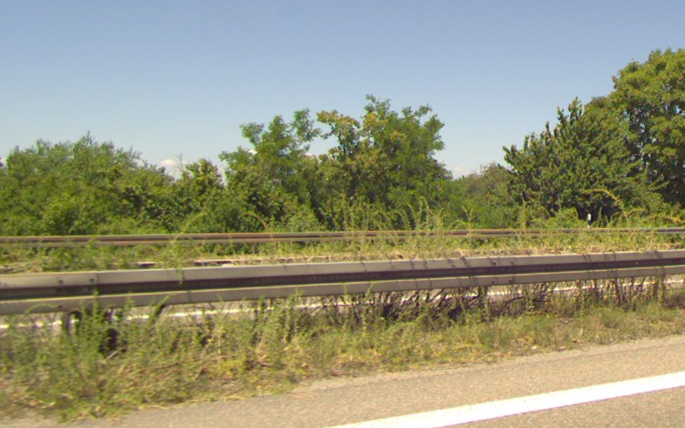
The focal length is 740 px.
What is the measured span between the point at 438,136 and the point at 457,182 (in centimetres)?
528

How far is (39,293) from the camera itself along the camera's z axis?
6.45 m

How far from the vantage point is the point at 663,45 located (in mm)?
42775

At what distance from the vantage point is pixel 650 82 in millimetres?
38755

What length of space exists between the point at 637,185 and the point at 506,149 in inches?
315

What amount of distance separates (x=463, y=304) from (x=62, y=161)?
1155 inches

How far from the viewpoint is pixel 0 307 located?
6.35 metres

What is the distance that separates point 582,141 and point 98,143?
23138mm

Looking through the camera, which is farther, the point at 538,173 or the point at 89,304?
the point at 538,173

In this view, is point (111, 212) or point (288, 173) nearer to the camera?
point (111, 212)

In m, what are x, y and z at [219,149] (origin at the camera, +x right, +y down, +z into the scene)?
(-5.56, -2.97, 36.30)

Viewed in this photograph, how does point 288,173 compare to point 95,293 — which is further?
point 288,173

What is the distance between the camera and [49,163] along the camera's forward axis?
109 feet

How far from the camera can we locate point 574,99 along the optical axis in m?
35.9

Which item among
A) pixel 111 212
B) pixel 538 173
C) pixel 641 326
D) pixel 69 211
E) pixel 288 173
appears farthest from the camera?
pixel 538 173

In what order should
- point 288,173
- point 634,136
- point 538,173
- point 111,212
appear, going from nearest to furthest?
point 111,212 < point 288,173 < point 538,173 < point 634,136

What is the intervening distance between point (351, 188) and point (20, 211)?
13.0m

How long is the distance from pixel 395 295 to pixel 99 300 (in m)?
2.72

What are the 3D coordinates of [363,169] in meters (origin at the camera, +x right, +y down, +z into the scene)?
(1.01, -1.98, 34.17)

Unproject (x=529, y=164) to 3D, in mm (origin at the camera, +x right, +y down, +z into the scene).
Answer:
(9904, -2521, 38135)

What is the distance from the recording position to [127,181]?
3048 centimetres

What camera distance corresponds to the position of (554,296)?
335 inches

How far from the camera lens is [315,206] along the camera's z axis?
37230 millimetres
